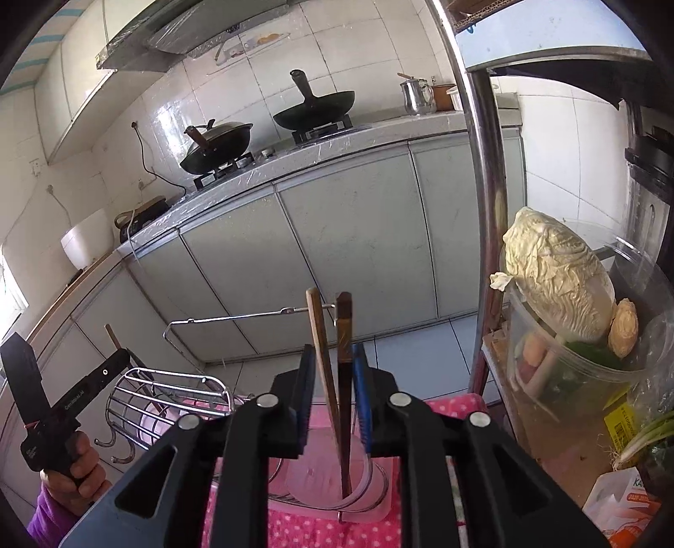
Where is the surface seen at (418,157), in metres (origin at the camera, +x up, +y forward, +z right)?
(0.353, 0.621, 0.226)

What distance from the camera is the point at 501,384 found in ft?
0.89

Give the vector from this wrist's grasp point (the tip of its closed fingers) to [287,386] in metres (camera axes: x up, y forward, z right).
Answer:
(-0.001, -0.038, -0.019)

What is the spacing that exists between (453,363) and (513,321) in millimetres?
683

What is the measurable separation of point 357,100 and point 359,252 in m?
0.76

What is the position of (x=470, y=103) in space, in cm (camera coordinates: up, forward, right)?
(18.2, 18.5, 13.4)

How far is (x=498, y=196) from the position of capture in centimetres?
22.9

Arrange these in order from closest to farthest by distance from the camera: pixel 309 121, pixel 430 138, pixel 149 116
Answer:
pixel 430 138 → pixel 309 121 → pixel 149 116

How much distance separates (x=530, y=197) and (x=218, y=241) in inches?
40.96

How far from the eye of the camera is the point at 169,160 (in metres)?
1.10

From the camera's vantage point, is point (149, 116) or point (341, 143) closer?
point (341, 143)

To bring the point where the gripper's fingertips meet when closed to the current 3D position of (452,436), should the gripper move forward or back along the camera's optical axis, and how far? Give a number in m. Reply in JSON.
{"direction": "back", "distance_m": 0.061}

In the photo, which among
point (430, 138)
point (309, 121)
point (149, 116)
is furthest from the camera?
point (149, 116)

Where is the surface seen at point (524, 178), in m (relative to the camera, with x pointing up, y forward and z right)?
(0.345, 0.611, 0.601)

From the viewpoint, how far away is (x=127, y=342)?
78.1 centimetres

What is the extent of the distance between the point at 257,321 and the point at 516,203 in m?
1.05

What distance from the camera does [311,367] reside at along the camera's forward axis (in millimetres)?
105

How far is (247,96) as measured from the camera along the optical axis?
946mm

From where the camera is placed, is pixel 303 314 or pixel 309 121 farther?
pixel 303 314

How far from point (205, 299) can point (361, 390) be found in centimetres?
100.2

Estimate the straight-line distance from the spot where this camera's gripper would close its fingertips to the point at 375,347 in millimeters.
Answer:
951

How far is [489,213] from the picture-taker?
247mm

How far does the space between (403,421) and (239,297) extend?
3.084 feet

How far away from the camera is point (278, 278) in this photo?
874 millimetres

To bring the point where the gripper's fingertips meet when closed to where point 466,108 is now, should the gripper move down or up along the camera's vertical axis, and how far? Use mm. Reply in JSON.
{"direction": "up", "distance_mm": 219}

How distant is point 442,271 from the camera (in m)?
0.84

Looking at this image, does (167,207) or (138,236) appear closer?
(138,236)
